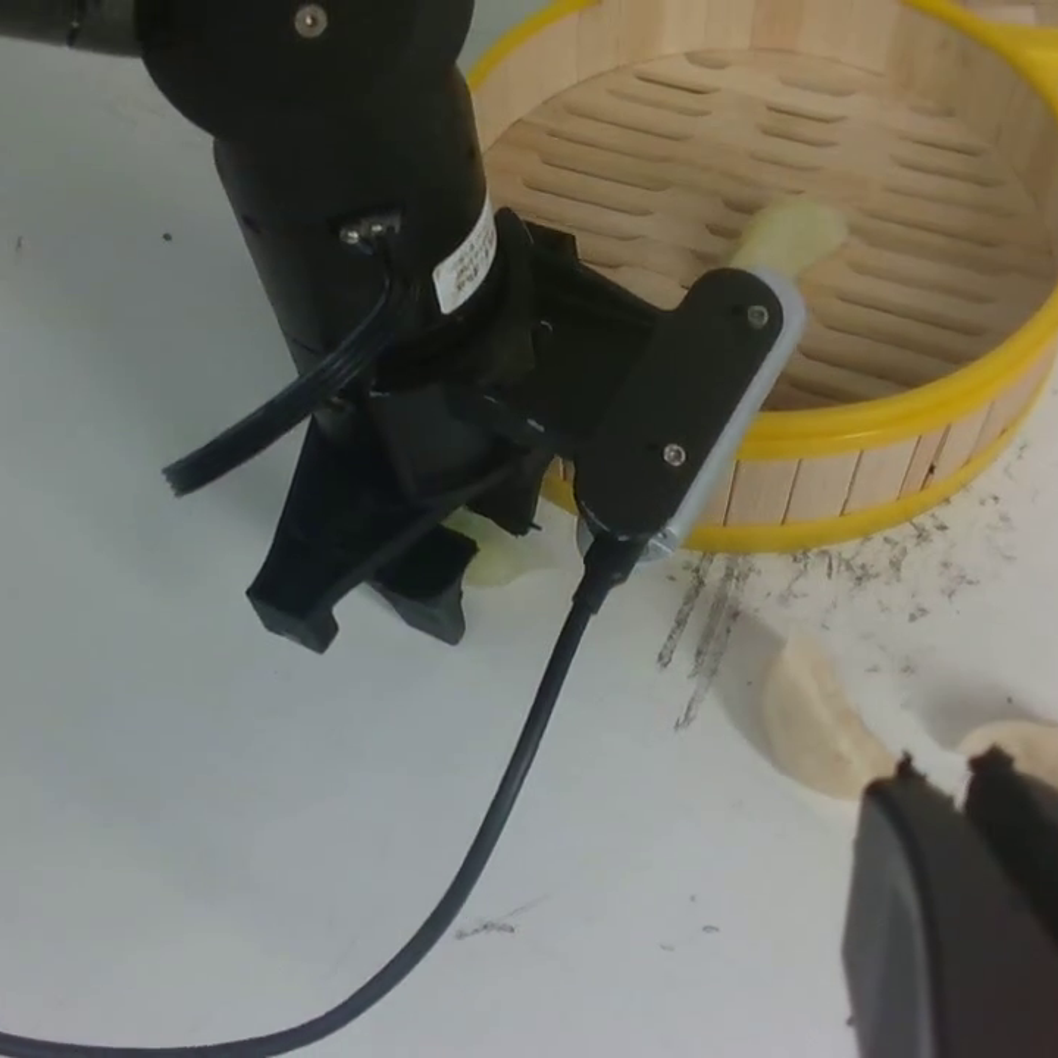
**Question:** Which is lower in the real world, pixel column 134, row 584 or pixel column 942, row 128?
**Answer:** pixel column 134, row 584

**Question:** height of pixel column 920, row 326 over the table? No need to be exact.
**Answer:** 3 cm

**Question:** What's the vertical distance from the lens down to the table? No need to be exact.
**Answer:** 39 cm

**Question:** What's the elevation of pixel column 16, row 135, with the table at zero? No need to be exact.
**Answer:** 0 cm

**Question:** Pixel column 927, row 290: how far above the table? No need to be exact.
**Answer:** 4 cm

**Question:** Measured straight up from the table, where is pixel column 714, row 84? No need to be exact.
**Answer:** 3 cm

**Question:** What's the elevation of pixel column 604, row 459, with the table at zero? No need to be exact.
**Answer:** 13 cm

